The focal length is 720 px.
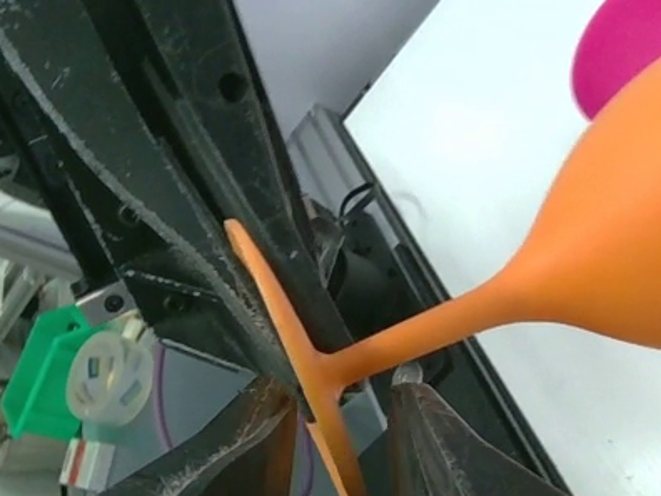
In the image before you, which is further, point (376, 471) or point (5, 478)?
point (5, 478)

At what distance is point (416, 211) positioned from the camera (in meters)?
0.62

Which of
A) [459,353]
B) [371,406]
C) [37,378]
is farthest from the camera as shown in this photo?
[37,378]

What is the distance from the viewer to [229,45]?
183 mm

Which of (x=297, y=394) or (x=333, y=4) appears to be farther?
(x=333, y=4)

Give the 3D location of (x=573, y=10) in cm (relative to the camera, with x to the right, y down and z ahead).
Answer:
(18.8, -18.3, 56.6)

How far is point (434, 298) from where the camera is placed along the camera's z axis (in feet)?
1.84

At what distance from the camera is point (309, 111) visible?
0.81 meters

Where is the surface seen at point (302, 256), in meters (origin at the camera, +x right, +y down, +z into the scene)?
(-0.006, 0.002, 0.169)

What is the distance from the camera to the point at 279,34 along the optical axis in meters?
0.75

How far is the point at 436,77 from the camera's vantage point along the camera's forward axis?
2.195 ft

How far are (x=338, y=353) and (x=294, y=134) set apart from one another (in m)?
0.68

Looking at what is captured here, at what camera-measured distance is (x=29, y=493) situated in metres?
2.61

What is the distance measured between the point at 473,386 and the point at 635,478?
13.4 centimetres

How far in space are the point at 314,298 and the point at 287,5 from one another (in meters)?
0.62

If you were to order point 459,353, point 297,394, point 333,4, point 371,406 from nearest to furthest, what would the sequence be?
1. point 297,394
2. point 459,353
3. point 371,406
4. point 333,4

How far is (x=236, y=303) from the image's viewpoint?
16.7cm

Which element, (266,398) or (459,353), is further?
(459,353)

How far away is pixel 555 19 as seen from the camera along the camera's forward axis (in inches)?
22.77

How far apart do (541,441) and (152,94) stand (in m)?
0.35

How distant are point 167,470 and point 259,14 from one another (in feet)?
2.26

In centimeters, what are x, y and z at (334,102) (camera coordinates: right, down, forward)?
(0.5, -15.9, 81.0)

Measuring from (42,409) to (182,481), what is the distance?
924 mm
